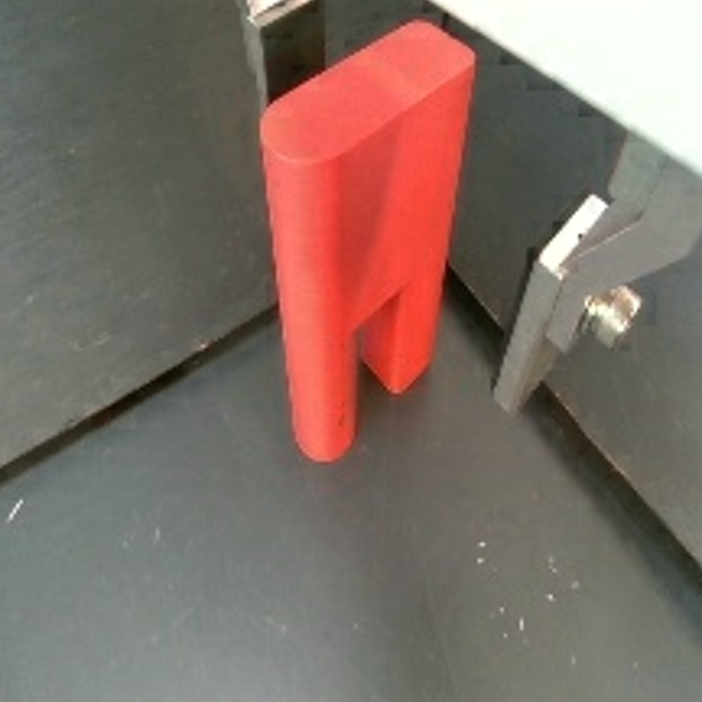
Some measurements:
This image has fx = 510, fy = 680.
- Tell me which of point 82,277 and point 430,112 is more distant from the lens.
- point 82,277
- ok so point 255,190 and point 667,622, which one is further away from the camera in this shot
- point 255,190
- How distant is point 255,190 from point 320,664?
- roughly 5.4 inches
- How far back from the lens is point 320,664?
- roughly 6.2 inches
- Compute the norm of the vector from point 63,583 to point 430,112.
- roughly 6.4 inches
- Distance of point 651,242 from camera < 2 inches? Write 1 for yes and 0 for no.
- 0
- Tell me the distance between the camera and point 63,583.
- roughly 6.7 inches
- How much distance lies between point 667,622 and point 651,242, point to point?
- roughly 4.6 inches
